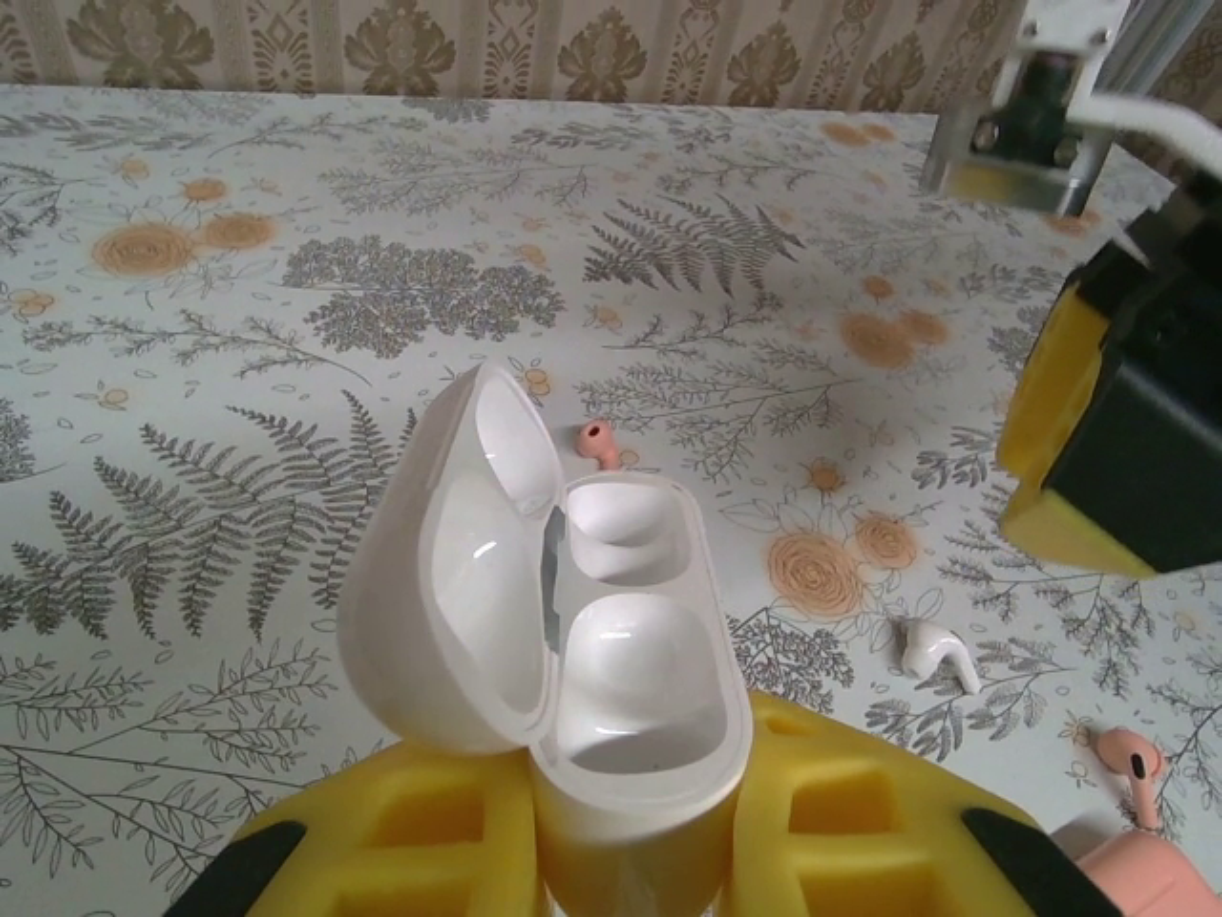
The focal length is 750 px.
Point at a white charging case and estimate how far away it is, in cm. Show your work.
Position in the image: (468, 577)
Edge pixels: (376, 510), (751, 721)
Span in the image = sqrt((751 - 376)^2 + (721 - 510)^2) = 430 px
Physical span: about 4.1 cm
Distance = focal length * physical span / span in the image = 750 * 4.1 / 430 = 7.2 cm
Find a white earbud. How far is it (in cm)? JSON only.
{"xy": [930, 644], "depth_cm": 27.3}
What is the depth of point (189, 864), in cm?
19.1
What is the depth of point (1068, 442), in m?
0.18
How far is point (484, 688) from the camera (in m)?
0.06
